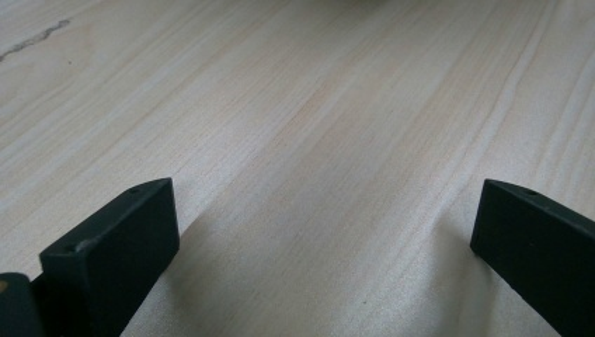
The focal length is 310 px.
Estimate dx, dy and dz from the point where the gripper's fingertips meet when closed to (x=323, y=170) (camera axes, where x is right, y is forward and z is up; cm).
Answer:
(0.0, 0.1, 0.7)

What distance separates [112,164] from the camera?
11.5cm

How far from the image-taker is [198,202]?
108 mm

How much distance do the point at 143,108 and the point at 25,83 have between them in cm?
5.6

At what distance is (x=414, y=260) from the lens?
0.100m

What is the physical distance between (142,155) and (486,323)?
0.429 feet

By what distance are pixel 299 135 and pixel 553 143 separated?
0.329 ft

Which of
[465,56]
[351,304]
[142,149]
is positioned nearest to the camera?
[351,304]

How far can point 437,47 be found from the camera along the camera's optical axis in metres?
0.141

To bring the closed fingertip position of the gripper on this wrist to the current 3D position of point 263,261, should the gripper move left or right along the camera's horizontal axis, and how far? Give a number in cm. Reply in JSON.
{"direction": "left", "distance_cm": 2.1}

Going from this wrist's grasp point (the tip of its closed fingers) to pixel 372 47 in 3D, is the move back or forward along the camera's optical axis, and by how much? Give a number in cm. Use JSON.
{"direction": "forward", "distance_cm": 2.8}

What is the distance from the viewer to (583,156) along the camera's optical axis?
11.7 cm

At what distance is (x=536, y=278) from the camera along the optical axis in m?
0.069

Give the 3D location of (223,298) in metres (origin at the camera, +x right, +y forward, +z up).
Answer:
(-0.023, 0.095, -0.041)

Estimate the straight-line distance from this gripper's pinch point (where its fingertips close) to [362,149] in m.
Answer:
0.022

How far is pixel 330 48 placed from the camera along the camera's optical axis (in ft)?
0.462

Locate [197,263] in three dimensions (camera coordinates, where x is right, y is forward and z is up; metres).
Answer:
(-0.033, 0.100, -0.031)

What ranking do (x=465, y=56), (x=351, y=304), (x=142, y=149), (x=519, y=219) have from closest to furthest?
(x=519, y=219)
(x=351, y=304)
(x=142, y=149)
(x=465, y=56)

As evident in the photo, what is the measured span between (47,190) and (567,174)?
0.193 m

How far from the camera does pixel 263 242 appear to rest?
103 mm

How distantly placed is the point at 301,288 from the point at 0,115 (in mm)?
140

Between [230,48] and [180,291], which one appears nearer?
[180,291]

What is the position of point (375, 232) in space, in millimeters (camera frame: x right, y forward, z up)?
(27, 104, -22)

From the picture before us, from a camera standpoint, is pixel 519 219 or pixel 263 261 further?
pixel 263 261

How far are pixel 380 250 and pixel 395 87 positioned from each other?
0.070 m

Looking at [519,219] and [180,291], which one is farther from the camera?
[180,291]

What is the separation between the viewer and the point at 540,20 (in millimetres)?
149
